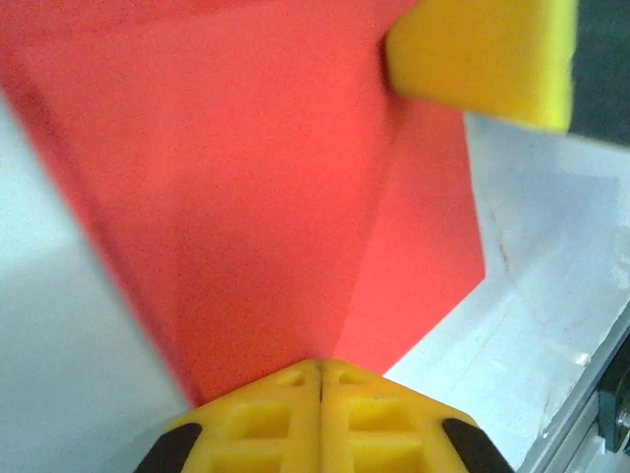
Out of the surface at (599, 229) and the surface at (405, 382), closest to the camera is the surface at (405, 382).
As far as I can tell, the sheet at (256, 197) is 0.077 m from the camera.
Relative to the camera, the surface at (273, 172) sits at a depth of 0.078 m.
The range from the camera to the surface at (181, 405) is 0.076 m.
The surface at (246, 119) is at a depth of 0.073 m.
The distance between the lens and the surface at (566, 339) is 0.197 m.
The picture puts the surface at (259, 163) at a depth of 0.076 m.
